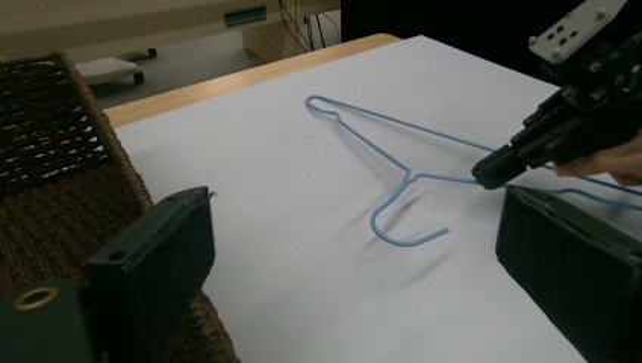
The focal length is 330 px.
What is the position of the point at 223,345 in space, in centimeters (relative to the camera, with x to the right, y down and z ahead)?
(-3.3, 5.5, 10.9)

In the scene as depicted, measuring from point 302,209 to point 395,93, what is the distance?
274mm

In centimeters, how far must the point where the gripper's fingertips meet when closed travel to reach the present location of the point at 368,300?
16.3

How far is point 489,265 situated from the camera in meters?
0.277

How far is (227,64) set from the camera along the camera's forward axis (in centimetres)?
189.3

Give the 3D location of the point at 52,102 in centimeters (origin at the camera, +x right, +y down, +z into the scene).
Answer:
(-24.7, -7.3, 29.8)

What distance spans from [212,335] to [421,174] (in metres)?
0.294

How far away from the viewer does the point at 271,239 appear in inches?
11.40

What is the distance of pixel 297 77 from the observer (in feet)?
1.712

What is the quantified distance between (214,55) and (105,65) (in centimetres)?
59.8

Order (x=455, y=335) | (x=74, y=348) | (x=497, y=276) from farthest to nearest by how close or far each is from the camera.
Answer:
1. (x=497, y=276)
2. (x=455, y=335)
3. (x=74, y=348)

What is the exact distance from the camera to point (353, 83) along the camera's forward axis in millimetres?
511

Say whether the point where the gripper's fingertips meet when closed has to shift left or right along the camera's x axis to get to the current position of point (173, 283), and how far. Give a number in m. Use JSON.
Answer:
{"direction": "left", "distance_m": 0.042}

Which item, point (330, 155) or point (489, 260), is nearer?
point (489, 260)

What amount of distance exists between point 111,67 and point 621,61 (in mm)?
1905

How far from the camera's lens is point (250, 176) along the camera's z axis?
34.9 centimetres

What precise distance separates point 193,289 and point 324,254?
20.6 centimetres

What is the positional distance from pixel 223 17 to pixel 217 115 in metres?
1.224

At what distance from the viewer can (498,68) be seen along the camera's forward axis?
1.874 ft

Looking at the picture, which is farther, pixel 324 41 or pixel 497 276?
pixel 324 41

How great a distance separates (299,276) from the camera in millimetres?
264

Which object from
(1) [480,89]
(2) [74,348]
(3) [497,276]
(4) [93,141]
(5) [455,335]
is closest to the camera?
(2) [74,348]

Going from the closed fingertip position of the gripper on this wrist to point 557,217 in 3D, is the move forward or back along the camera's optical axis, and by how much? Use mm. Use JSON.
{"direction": "back", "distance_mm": 40}

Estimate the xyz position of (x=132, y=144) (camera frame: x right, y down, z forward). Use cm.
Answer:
(-22.2, -4.4, 38.3)

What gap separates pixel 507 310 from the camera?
0.813 ft

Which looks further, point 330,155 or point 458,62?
point 458,62

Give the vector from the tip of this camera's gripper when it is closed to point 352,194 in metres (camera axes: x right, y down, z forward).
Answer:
(0.021, 0.005, 0.220)
